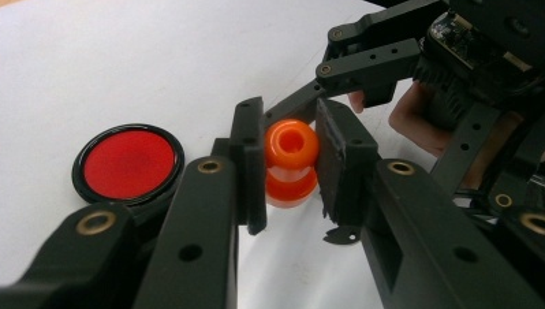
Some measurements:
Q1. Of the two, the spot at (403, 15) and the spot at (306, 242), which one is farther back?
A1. The spot at (306, 242).

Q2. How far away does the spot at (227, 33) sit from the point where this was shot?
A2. 0.328 m.

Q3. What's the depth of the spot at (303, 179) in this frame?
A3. 0.114 m.

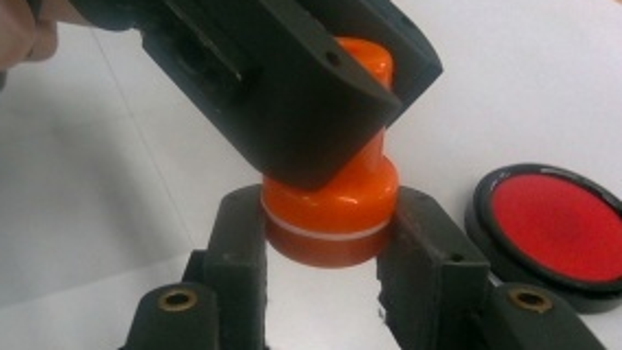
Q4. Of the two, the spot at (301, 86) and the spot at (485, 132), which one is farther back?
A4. The spot at (485, 132).

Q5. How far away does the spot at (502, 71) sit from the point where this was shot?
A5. 0.298 m.

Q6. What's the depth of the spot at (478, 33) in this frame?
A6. 0.328 m.

